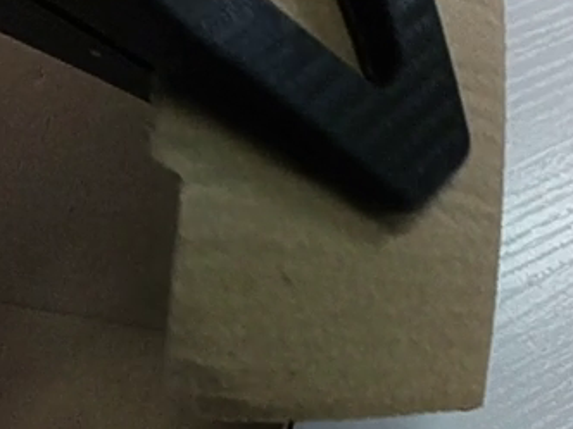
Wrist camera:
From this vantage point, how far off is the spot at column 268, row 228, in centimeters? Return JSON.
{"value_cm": 6.9}
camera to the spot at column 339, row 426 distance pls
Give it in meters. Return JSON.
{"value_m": 0.130}
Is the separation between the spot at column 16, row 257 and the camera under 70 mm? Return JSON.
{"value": false}
